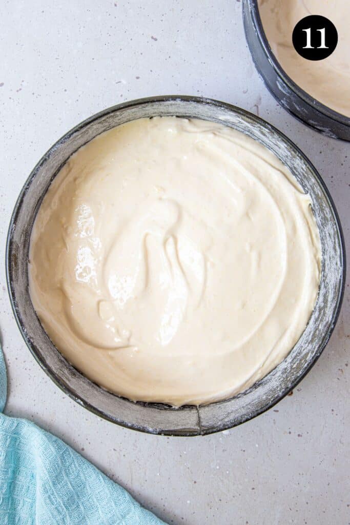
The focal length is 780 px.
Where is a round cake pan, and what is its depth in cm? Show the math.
Position in the image: (161, 411)
Endpoints: (82, 122), (261, 411)
Span in pixels = sqrt((261 - 82)^2 + (411 - 122)^2) = 340 px
Actual span: about 23.0 cm
Depth = focal length * actual span / span in pixels = 780 * 23.0 / 340 = 52.8 cm
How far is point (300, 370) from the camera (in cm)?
52.8
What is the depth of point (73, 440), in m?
0.59
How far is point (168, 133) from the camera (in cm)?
54.4
